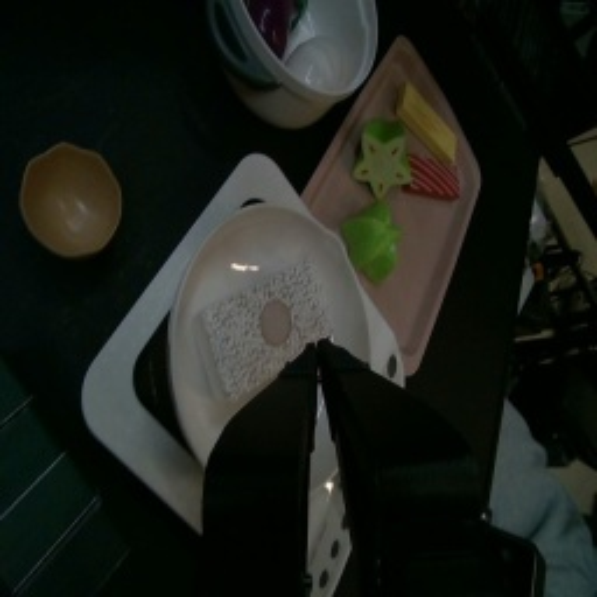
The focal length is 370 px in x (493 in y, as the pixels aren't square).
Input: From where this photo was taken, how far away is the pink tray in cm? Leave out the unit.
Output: 37.4
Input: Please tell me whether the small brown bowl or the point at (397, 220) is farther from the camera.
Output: point at (397, 220)
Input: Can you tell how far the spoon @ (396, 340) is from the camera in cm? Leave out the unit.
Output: not in this picture
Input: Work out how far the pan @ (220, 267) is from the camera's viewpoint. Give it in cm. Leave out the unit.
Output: 19.3
